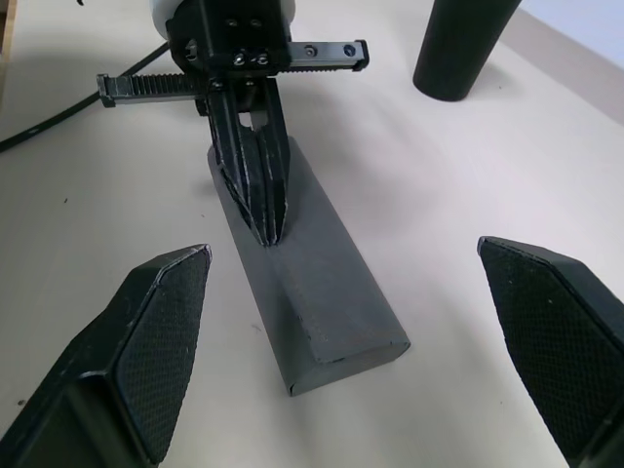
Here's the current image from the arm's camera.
Query: Tell which is farther away: the point at (250, 421) or the point at (613, 310).
Result: Farther: the point at (250, 421)
Query: Tell which is farther away: the point at (252, 426) or the point at (166, 292).
Result: Farther: the point at (252, 426)
Query: Tell which is farther away: the point at (163, 266) or the point at (371, 442).
Result: Farther: the point at (371, 442)
